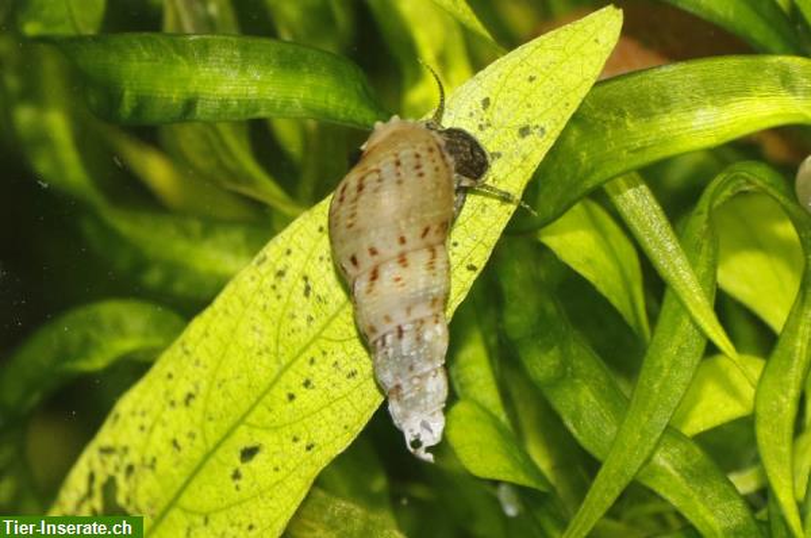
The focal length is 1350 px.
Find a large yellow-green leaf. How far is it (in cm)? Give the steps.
Position in the image: (308, 337)
Endpoints: (134, 511), (621, 16)
Apparent span = √((621 − 134)² + (511 − 16)²) = 694 px
Real span ≈ 4.5 cm
Depth = focal length × real span / apparent span = 1350 × 4.5 / 694 = 8.8 cm
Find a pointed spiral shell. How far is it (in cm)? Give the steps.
Position in the image: (400, 268)
Endpoints: (389, 122), (416, 454)
Apparent span = √((416 − 389)² + (454 − 122)²) = 333 px
Real span ≈ 2.2 cm
Depth = focal length × real span / apparent span = 1350 × 2.2 / 333 = 8.9 cm
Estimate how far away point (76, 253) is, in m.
0.111
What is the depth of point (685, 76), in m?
0.093
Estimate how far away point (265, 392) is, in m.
0.088
